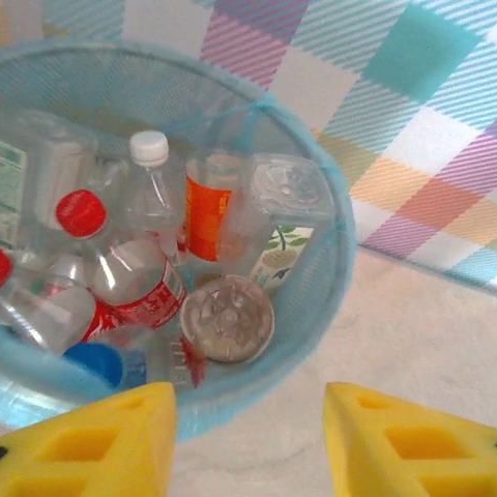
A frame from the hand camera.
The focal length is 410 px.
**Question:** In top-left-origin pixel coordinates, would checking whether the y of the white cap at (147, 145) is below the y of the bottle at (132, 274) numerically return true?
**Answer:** yes

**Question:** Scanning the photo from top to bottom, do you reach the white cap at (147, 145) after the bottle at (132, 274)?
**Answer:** no

